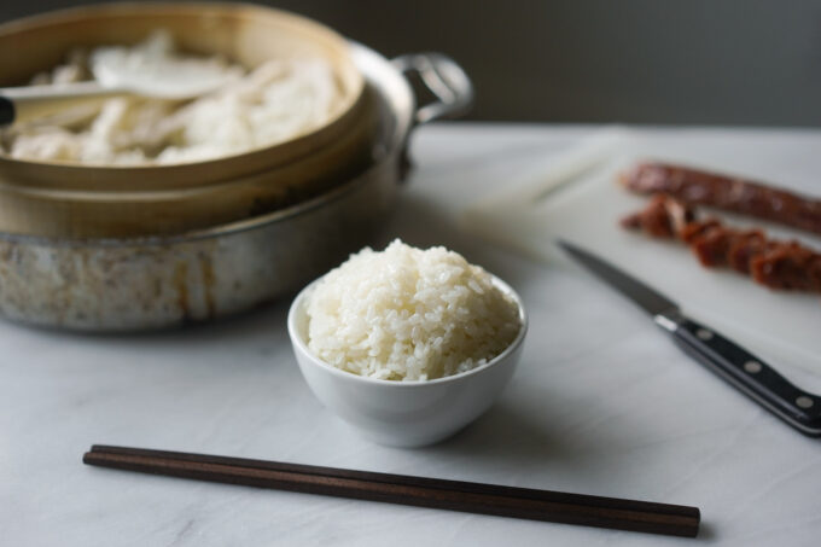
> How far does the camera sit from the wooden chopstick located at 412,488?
I'd estimate 51.3 centimeters.
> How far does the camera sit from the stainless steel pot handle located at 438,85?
I'd estimate 83.0 centimeters.
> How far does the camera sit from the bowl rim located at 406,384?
I'd estimate 49.4 centimeters.
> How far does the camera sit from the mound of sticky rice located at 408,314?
I'd estimate 50.8 centimeters.
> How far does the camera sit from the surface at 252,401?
I'd estimate 57.7 centimeters.
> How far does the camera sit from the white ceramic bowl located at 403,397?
I'd estimate 49.9 centimeters.
